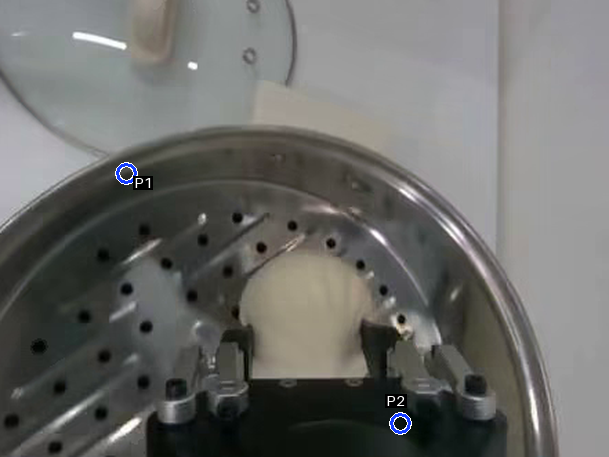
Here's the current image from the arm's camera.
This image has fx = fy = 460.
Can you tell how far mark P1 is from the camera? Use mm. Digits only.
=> 228
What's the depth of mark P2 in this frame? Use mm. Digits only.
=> 146
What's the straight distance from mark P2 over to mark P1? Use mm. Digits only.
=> 172
